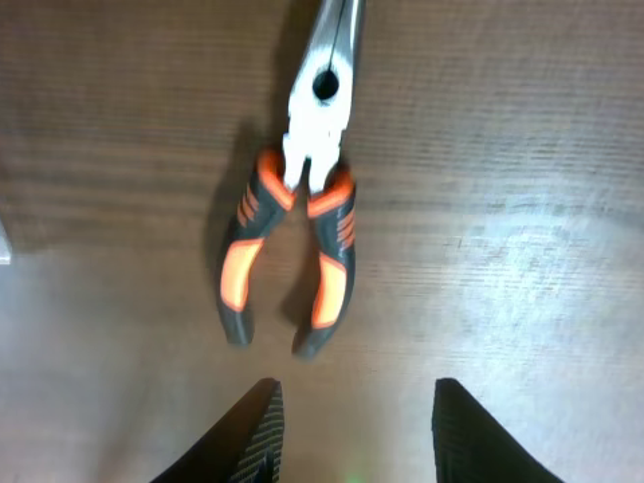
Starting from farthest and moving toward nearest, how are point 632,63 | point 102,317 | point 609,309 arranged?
point 102,317 → point 609,309 → point 632,63

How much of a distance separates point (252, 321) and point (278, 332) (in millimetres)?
16

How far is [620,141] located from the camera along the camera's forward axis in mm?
142

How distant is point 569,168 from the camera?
0.492 ft

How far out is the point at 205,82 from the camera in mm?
146

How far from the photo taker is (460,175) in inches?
6.14

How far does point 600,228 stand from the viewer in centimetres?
16.3

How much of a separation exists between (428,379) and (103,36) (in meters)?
0.205

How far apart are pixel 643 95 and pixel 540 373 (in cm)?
14.4

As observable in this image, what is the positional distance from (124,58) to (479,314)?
0.173 m

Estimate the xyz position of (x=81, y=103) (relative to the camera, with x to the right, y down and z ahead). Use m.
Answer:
(-0.082, -0.047, 0.155)

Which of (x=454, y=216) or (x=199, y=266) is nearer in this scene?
(x=454, y=216)

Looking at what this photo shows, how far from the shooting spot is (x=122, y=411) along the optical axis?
0.271m

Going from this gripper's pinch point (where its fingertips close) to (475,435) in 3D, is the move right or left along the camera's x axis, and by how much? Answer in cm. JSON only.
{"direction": "right", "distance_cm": 1.7}

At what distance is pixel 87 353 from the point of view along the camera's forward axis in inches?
9.42

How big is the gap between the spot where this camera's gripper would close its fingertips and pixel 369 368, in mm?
137

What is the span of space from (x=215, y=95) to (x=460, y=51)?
0.265 ft

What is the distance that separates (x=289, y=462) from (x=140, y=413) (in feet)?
0.330

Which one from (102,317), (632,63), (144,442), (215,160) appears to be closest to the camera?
(632,63)

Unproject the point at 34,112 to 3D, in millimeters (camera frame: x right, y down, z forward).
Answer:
(-100, -45, 158)

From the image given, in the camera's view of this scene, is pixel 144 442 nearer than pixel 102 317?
No

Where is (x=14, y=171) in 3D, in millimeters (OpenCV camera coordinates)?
(-118, -27, 174)

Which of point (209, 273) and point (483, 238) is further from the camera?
point (209, 273)

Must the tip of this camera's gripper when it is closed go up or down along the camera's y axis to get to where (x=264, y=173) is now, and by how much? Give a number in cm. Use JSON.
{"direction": "up", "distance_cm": 5.7}

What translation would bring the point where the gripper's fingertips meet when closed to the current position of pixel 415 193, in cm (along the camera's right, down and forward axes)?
(2.9, -5.2, 6.8)

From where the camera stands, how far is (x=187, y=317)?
21.5 cm

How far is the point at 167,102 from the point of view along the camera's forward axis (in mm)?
151
